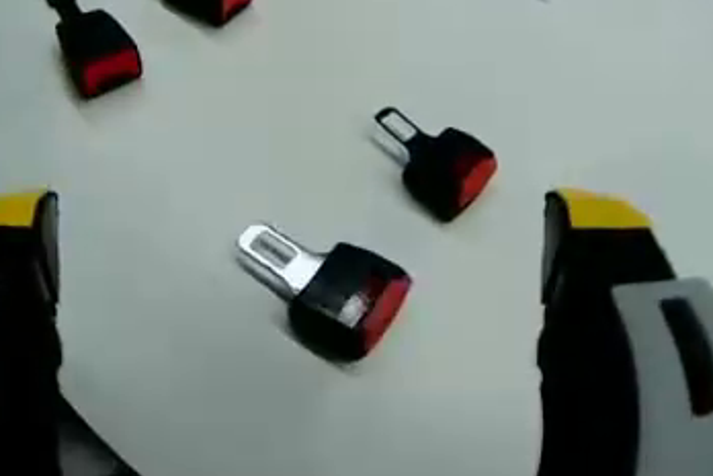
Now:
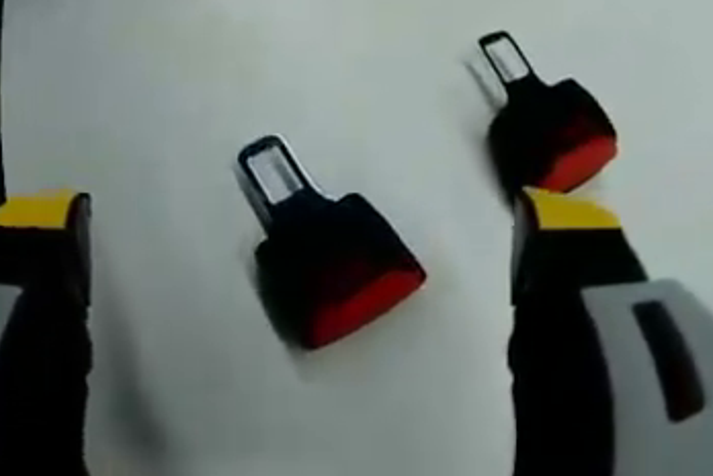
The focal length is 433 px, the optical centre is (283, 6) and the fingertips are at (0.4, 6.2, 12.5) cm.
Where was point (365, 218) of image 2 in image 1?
[360, 256]
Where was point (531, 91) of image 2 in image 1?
[424, 143]
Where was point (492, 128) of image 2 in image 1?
[404, 178]
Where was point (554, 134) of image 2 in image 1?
[451, 169]
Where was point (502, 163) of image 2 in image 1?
[423, 200]
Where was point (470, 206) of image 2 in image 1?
[410, 237]
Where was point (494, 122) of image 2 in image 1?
[404, 173]
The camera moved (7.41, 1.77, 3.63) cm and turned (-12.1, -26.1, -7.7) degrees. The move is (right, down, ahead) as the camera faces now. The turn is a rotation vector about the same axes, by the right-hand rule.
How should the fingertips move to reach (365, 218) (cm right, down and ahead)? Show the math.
In image 1: (360, 256)
Lens distortion: noticeable, but triangulation still works here
With the camera's turn undone = (360, 256) rotated by (12.1, 26.1, 7.7) degrees = (542, 200)
Shift in x = 542 - 365 = 177 px
Pixels from centre = 542 - 283 = 259 px
Depth = (focal length * move right - pixels from centre * move ahead) / shift = (433 * 7.41 - 259 * 3.63) / 177 = (3208.53 - 940.17) / 177 = 2268.36 / 177 = 12.8 cm
Right of the camera: about 2.7 cm
Down from the camera: about 6.9 cm
Offset = (right, down, depth) - fingertips = (2.7, 6.9, 12.8) - (0.4, 6.2, 12.5) = (2.3, 0.7, 0.3) cm
Would the fingertips close on that exact spot? maybe
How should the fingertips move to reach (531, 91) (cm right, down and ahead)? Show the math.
In image 1: (424, 143)
Lens distortion: too large to triangulate
Estimated depth: about 16.3 cm
Right of the camera: about 10.7 cm
Down from the camera: about 3.7 cm
Offset = (right, down, depth) - fingertips = (10.7, 3.7, 16.3) - (0.4, 6.2, 12.5) = (10.3, -2.5, 3.8) cm
Would the fingertips close on that exact spot? no
